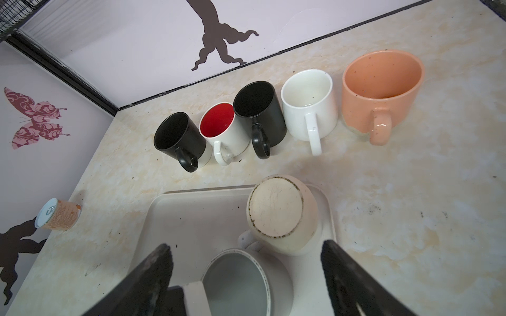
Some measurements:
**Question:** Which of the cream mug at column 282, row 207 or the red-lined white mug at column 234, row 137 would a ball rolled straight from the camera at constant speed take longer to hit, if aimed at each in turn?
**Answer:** the red-lined white mug

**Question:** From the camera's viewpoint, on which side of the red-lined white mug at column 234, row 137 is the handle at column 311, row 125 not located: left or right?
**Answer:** left

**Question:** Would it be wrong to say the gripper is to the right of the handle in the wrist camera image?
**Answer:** yes

